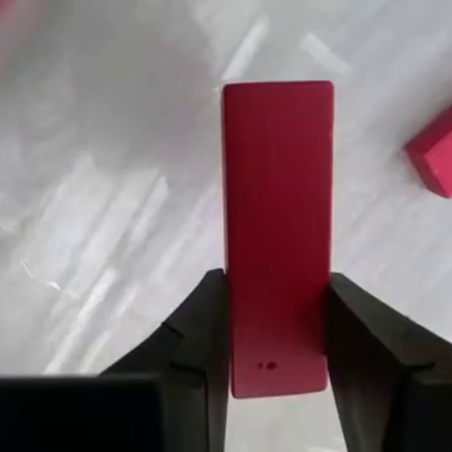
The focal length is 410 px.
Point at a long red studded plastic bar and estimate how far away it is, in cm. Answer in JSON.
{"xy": [280, 226], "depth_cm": 9.2}
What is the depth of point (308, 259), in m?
0.094
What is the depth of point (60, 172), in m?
0.162
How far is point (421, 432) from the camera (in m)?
0.056
